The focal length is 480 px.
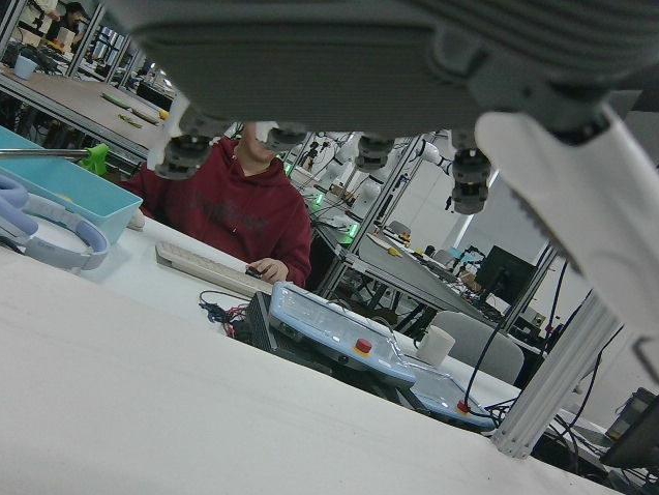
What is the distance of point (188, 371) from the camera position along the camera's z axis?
1.699 ft

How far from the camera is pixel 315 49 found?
87 mm

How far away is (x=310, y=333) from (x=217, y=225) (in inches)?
28.07

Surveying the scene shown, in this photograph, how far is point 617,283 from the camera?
0.308 ft

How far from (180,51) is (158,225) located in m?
1.185

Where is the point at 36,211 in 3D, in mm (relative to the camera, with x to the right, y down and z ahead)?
(-451, -55, 734)

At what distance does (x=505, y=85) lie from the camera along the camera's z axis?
0.273 feet

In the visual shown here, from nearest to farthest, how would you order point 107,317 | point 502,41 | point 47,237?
point 502,41
point 107,317
point 47,237

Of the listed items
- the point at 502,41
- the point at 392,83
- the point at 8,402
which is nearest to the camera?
the point at 502,41

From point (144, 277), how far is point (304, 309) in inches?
11.85

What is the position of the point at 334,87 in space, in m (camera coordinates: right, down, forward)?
(0.001, -0.033, 0.097)

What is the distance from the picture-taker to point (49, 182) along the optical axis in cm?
92.5

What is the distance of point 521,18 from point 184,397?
0.474 m

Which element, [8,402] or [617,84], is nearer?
[617,84]

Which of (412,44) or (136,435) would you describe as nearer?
(412,44)

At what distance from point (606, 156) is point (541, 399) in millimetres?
812

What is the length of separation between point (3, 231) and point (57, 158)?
0.398 m

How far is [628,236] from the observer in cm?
8.7

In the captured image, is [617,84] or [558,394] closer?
[617,84]

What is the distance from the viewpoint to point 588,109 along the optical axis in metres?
0.080

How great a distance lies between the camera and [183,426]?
43.4cm

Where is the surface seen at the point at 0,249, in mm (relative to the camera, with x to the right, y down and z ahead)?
(-370, 2, 536)

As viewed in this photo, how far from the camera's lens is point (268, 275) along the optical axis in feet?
4.068
